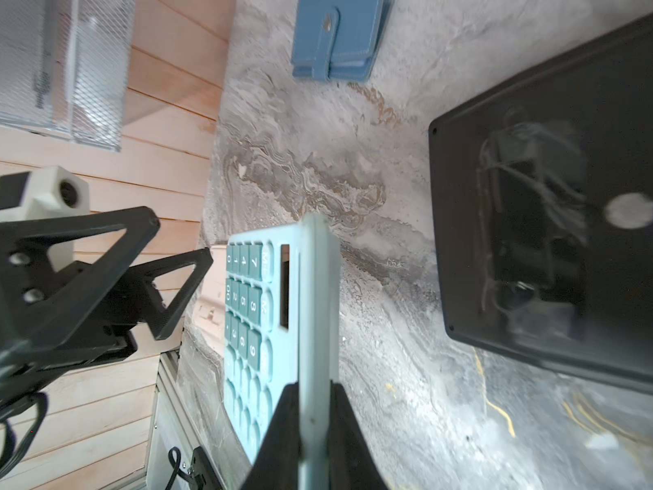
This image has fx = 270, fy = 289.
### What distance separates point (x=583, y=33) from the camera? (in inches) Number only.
5.8

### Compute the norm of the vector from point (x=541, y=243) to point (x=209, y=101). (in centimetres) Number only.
50.7

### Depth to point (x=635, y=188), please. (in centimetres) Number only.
10.5

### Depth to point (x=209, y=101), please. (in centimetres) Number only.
46.5

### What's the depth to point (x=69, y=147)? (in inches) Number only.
14.2

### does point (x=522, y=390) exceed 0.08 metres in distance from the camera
yes

